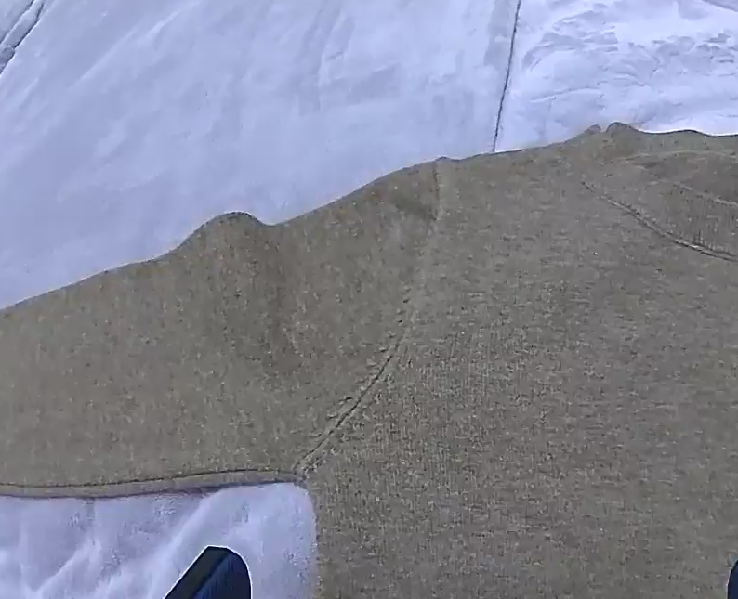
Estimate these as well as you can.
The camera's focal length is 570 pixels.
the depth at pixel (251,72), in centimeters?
39.7 cm or so.
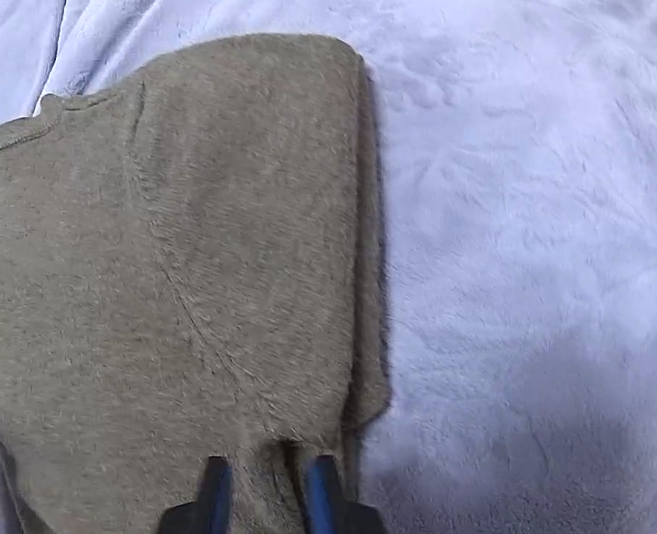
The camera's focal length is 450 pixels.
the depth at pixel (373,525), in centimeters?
8.3 cm or so.
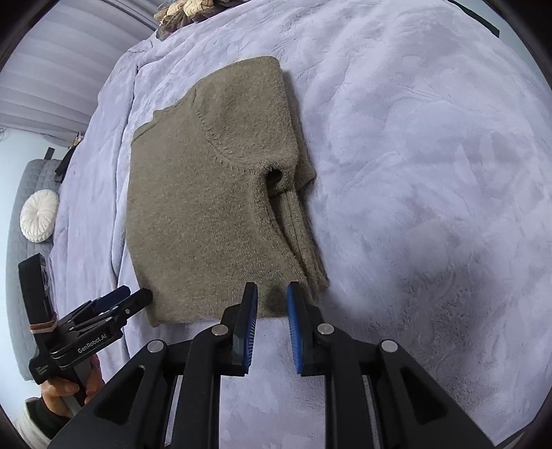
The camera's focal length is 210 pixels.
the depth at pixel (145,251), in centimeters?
18.4 cm or so.
